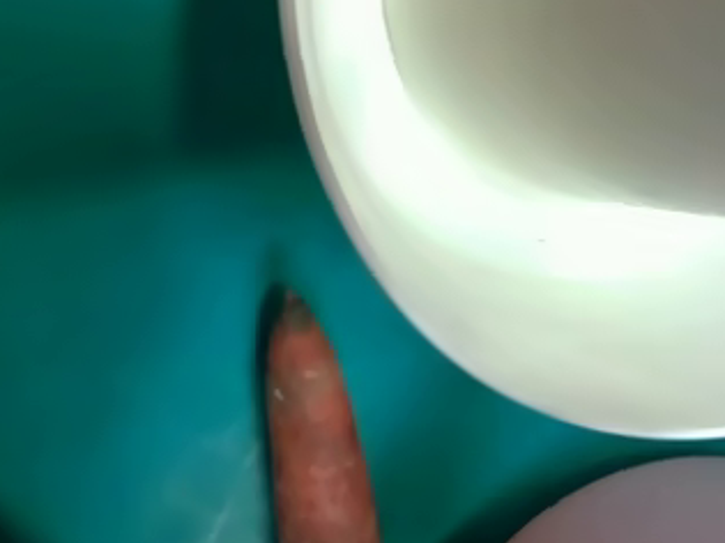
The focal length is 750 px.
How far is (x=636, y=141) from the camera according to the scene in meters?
0.086

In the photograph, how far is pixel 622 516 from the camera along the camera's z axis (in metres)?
0.145

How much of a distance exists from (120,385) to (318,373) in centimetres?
3.8

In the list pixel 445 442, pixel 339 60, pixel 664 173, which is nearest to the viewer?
pixel 664 173

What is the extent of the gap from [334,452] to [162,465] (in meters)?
0.036

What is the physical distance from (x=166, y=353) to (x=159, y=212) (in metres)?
0.026

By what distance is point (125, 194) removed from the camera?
0.125 meters

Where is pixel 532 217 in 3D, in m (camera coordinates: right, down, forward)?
(0.029, -0.009, 0.139)

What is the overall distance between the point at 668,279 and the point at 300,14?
7.9 cm

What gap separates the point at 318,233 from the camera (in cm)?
13.6

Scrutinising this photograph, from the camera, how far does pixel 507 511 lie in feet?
0.534

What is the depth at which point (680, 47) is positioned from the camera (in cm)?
7.2

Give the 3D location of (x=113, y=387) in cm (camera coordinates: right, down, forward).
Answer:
(-4.6, 2.2, 13.4)

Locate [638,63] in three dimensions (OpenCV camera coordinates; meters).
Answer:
(0.026, -0.020, 0.077)

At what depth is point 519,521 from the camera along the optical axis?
164mm

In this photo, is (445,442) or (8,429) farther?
(445,442)

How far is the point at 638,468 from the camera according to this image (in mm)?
162

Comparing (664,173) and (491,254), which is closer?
(664,173)

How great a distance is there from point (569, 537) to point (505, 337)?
6.1cm

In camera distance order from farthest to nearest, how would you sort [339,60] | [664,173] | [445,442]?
[445,442]
[339,60]
[664,173]

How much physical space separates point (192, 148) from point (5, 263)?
38mm

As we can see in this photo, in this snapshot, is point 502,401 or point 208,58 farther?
point 502,401

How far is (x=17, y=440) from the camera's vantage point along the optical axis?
131 mm
